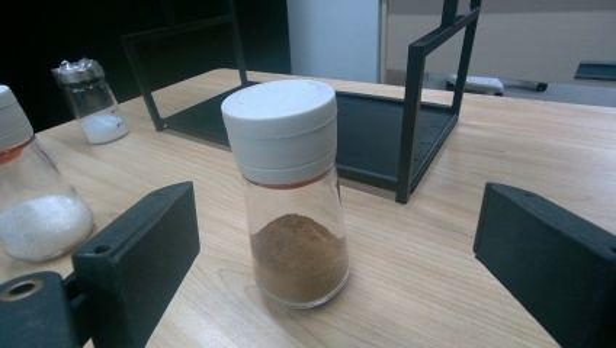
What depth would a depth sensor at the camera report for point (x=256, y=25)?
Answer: 141.1cm, roughly.
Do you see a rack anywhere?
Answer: Yes.
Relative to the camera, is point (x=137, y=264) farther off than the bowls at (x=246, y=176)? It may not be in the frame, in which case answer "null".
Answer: null
